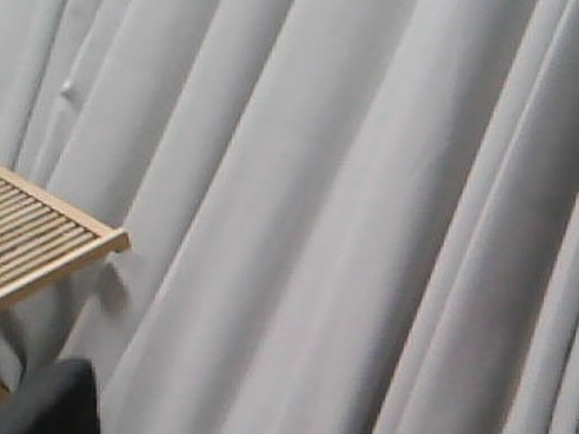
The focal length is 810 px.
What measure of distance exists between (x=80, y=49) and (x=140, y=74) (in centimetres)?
19.1

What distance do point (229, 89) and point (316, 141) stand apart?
0.138m

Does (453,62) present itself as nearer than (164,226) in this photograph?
Yes

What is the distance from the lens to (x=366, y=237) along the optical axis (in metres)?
0.792

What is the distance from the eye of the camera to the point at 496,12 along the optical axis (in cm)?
75.9

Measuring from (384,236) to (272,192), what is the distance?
171 millimetres

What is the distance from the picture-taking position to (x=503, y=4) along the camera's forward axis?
29.88 inches

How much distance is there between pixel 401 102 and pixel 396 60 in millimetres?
76

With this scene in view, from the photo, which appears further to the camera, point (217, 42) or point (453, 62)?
point (217, 42)

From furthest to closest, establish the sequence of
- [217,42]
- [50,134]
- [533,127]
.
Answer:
[50,134], [217,42], [533,127]

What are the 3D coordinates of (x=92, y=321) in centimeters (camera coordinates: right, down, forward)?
(-24.1, 12.9, 105.8)

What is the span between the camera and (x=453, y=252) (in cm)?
72.2

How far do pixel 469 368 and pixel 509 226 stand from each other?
129 mm

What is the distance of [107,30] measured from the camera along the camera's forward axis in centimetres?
115.9

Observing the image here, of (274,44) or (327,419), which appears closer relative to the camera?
(327,419)

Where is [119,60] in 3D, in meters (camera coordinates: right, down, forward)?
(-0.218, -0.203, 1.087)

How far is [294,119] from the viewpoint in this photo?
0.899 m

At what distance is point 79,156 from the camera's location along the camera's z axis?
112.2 centimetres

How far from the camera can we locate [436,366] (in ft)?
2.305

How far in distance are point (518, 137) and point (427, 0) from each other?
0.197m

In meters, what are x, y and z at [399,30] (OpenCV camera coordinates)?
(0.119, -0.203, 0.876)

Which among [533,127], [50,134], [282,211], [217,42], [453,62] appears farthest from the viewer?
[50,134]

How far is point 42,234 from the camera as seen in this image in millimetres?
1025
